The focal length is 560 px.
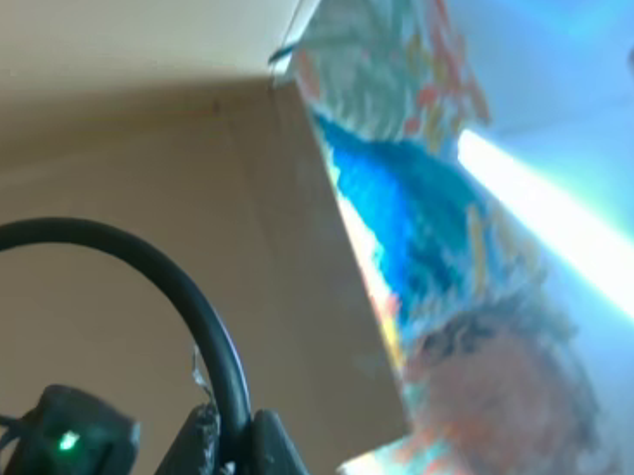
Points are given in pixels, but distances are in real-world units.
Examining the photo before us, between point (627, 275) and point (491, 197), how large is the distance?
610 millimetres

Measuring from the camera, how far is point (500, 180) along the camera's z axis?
8.398 ft

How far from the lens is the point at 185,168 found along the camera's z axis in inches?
36.25

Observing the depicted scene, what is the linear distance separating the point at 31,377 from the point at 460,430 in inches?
79.70

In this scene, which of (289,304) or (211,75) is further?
(289,304)

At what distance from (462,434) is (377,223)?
0.96 metres

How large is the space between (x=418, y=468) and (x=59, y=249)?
199.5cm

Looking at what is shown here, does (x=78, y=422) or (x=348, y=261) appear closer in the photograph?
(x=78, y=422)

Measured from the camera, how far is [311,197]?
3.154ft

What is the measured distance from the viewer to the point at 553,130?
8.576ft

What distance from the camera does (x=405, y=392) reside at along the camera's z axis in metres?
0.98

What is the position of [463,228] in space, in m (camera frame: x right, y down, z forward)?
(0.634, -0.038, 2.587)

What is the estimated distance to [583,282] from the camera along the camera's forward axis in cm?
256.9

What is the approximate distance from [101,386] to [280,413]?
29.6 centimetres

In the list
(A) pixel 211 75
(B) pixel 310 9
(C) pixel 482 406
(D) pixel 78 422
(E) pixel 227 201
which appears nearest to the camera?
(D) pixel 78 422

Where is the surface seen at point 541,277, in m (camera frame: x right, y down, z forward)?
(0.958, 0.173, 2.583)

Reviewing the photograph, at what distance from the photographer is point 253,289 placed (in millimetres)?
930

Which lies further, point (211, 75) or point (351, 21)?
point (351, 21)

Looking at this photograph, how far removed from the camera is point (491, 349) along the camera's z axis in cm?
254.0

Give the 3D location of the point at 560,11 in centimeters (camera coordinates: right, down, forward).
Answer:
(107.8, -101.6, 267.3)

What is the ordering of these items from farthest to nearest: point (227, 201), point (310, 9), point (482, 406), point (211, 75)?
point (482, 406) → point (227, 201) → point (211, 75) → point (310, 9)

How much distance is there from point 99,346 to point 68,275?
0.13 meters

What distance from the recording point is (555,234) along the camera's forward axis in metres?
2.51
